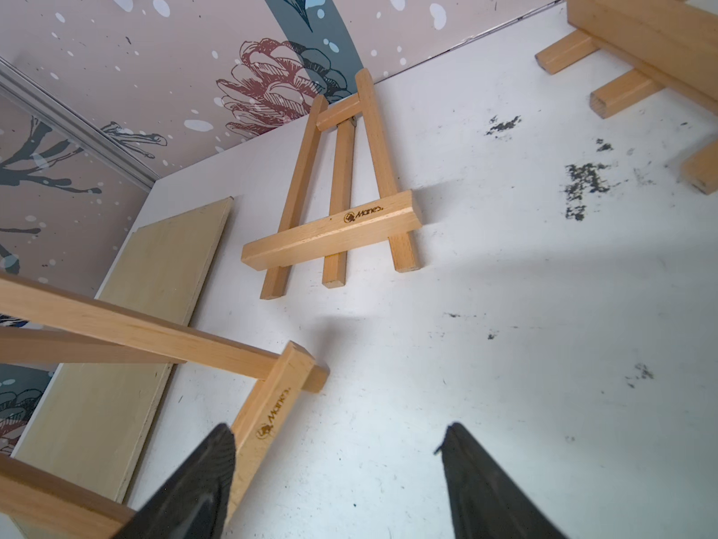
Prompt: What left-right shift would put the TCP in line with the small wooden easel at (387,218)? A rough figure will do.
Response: The left/right gap between the gripper fingers and the small wooden easel at (387,218) measures 0.04 m right.

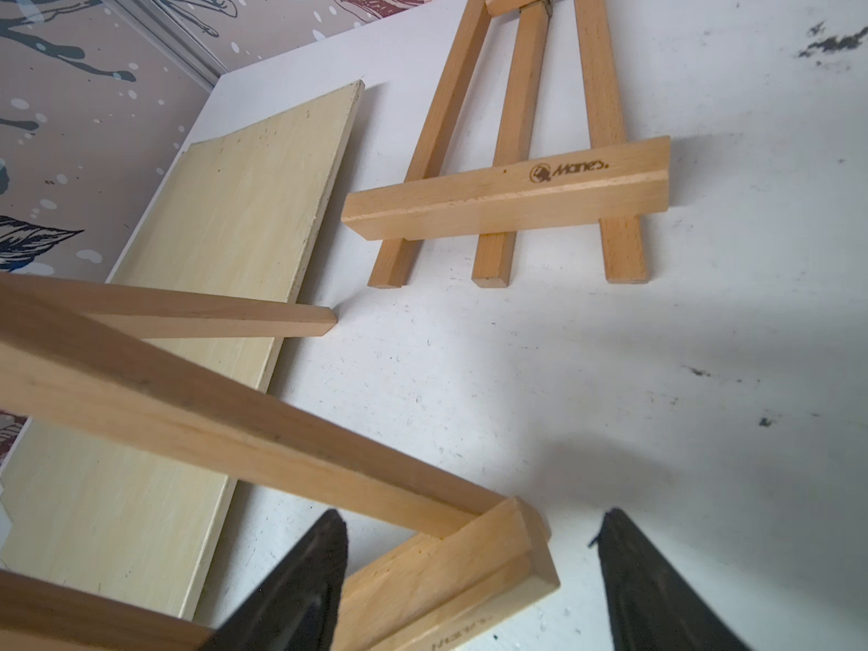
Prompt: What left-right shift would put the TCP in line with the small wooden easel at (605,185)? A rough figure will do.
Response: The left/right gap between the gripper fingers and the small wooden easel at (605,185) measures 0.06 m right.

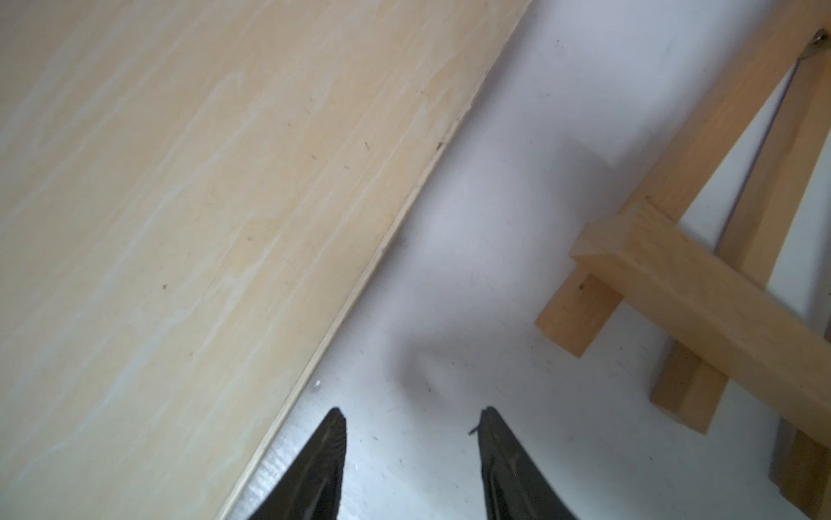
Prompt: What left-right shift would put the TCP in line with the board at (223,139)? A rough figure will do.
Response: The left/right gap between the gripper fingers and the board at (223,139) measures 0.07 m left.

